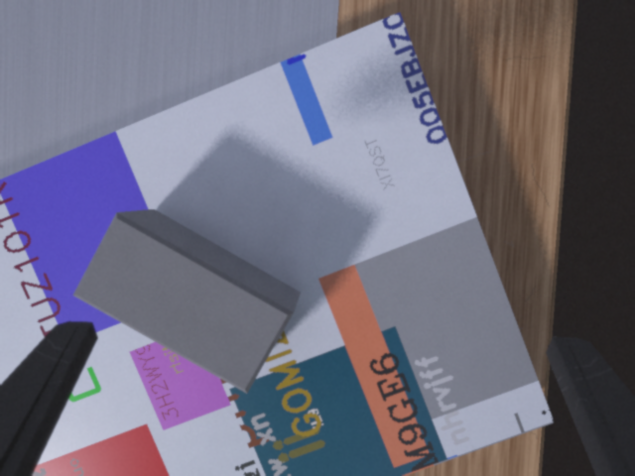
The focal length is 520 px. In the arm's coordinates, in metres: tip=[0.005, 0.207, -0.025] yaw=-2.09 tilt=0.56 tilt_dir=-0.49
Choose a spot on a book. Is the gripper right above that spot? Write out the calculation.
Book: pixel (318, 219)
Spot straight below the gripper: (326, 281)
Error right in the picture ≈ -0.002 m
Error up in the picture ≈ 0.018 m
Picture right, in the arm's axes = (cos(yaw), sin(yaw)) = (cos(-2.09), sin(-2.09)) = (-0.496, -0.868)
Picture up, in the arm's axes = (-sin(yaw), cos(yaw)) = (0.868, -0.496)
Move = error right × picture right + error up × picture up = -0.002 × (-0.496, -0.868) + 0.018 × (0.868, -0.496) = (0.017, -0.007) m
New position = tip + move = (0.005, 0.207) + (0.017, -0.007) = (0.022, 0.200) m
Distance to move = √(0.017² + (-0.007)²) = 0.018 m
Lined up (within 0.02 m)? 0.018 < 0.02, so yes
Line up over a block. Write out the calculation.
Block: pixel (188, 295)
Spot straight below the gripper: (326, 281)
Error right in the picture ≈ -0.034 m
Error up in the picture ≈ 0.000 m
Picture right, in the arm's axes = (cos(yaw), sin(yaw)) = (cos(-2.09), sin(-2.09)) = (-0.496, -0.868)
Picture up, in the arm's axes = (-sin(yaw), cos(yaw)) = (0.868, -0.496)
Move = error right × picture right + error up × picture up = -0.034 × (-0.496, -0.868) + 0.000 × (0.868, -0.496) = (0.017, 0.030) m
New position = tip + move = (0.005, 0.207) + (0.017, 0.030) = (0.022, 0.237) m
Distance to move = √(0.017² + 0.030²) = 0.034 m
Lined up before moving (within 0.02 m)? 0.034 ≥ 0.02, so no
